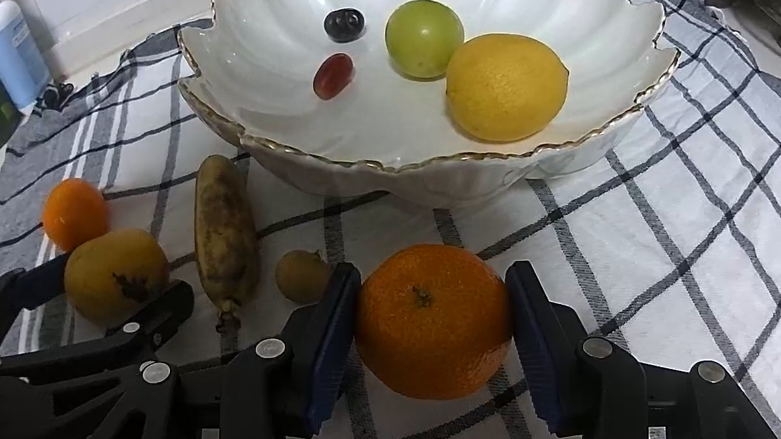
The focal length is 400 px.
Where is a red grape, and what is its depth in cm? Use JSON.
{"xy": [334, 76], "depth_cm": 23.7}
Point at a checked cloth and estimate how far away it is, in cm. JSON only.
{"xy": [719, 207], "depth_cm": 18.5}
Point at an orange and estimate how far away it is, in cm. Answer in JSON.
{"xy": [434, 321], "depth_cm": 9.4}
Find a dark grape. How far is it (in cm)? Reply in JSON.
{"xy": [344, 24], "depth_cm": 27.5}
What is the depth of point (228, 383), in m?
0.060
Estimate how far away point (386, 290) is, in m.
0.101
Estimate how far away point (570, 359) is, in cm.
7.0
